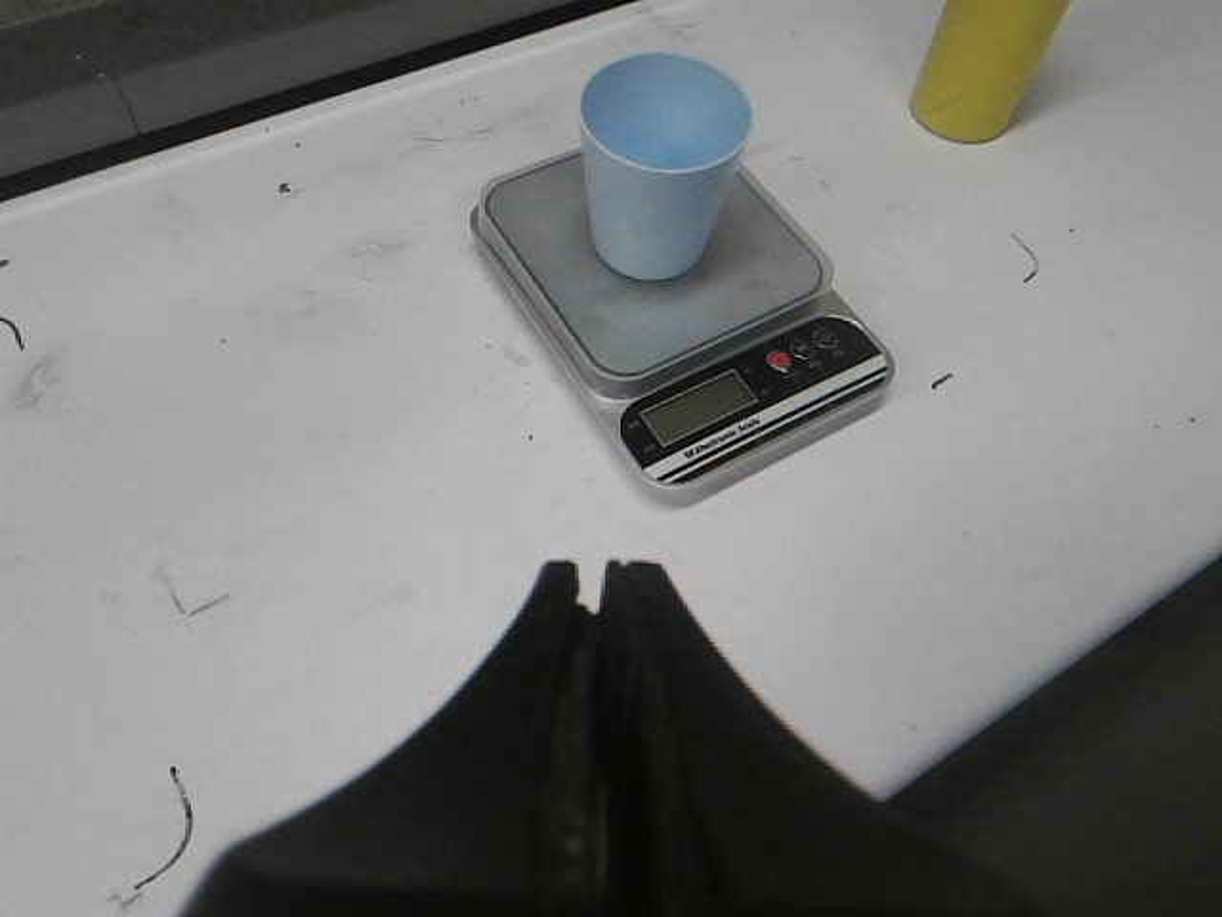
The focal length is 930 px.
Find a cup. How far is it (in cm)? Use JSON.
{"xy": [663, 115], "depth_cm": 43.3}
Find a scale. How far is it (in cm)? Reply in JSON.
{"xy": [718, 367], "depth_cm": 45.3}
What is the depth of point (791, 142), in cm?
57.8
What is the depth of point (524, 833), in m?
0.062
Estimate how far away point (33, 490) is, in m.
0.421
